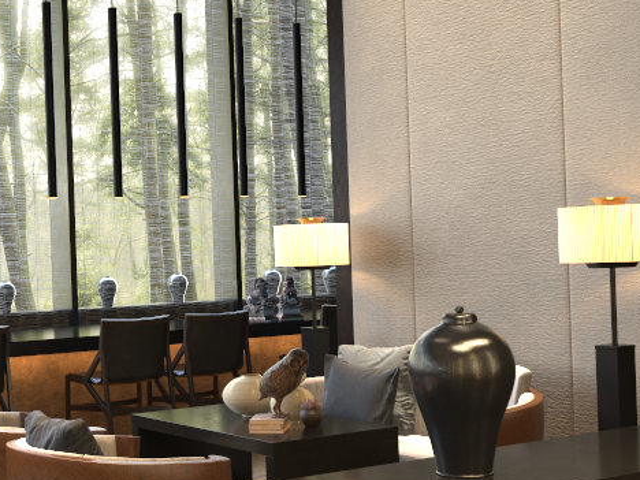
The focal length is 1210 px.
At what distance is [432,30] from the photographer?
230 inches

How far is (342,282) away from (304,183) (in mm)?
2523

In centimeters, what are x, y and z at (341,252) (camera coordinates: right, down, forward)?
(10, 6, 609)

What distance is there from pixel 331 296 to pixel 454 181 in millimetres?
4893

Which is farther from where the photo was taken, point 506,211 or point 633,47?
point 506,211

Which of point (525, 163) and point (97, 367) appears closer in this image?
point (525, 163)

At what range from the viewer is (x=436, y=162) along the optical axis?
5.85 metres

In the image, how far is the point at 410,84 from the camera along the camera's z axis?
19.6 ft

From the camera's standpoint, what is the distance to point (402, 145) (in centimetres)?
604

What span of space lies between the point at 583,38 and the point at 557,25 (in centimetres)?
16

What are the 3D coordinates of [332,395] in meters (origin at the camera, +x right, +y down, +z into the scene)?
(0.06, 0.70, 5.49)

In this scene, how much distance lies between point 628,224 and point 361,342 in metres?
2.08

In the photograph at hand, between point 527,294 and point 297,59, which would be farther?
point 297,59

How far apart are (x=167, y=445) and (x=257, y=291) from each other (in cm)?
323

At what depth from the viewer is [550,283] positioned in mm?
5318

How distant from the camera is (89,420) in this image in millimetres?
7736

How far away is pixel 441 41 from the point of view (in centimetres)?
581

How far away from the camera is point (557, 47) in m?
5.26

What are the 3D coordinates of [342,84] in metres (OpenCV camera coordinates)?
(0.11, -0.82, 6.41)

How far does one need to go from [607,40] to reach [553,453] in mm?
1885

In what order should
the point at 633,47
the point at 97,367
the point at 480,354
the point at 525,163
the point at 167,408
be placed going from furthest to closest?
the point at 97,367, the point at 167,408, the point at 525,163, the point at 633,47, the point at 480,354

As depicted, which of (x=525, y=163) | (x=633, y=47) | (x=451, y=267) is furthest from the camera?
(x=451, y=267)

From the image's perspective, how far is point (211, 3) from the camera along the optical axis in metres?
9.89
